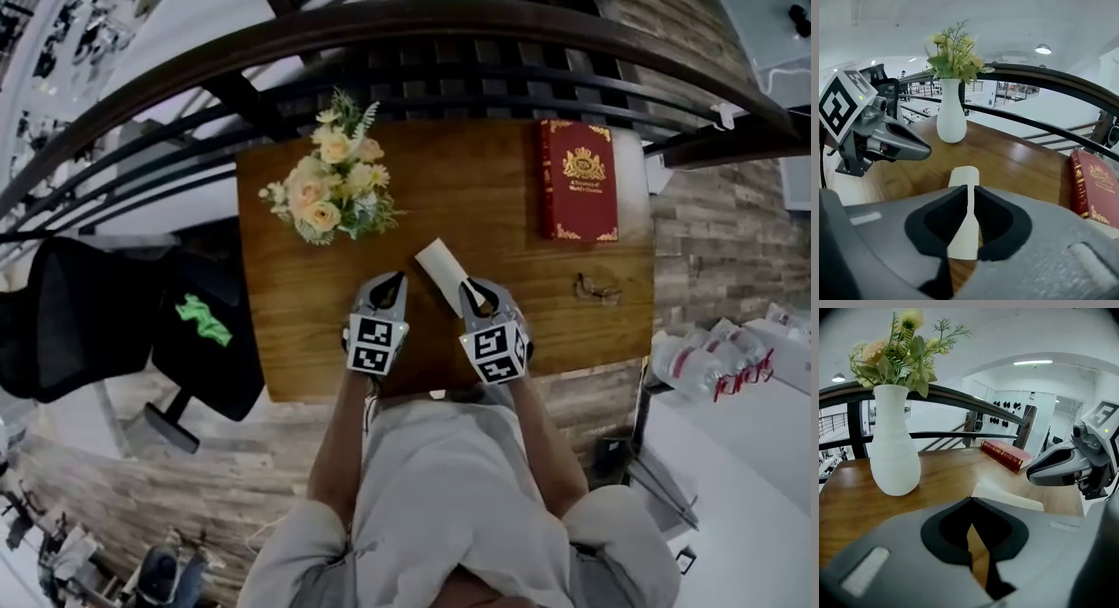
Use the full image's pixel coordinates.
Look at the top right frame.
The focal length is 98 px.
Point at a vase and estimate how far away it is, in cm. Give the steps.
Pixel: (952, 118)
Endpoints: (938, 111), (963, 111)
Size in pixels = 963 - 938 = 25 px
True size ≈ 7.7 cm
Distance from the camera = focal length × true size / size in pixels = 98 × 7.7 / 25 = 30.2 cm
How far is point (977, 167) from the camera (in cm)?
25.0
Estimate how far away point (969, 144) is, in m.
0.331
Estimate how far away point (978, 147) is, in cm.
32.4
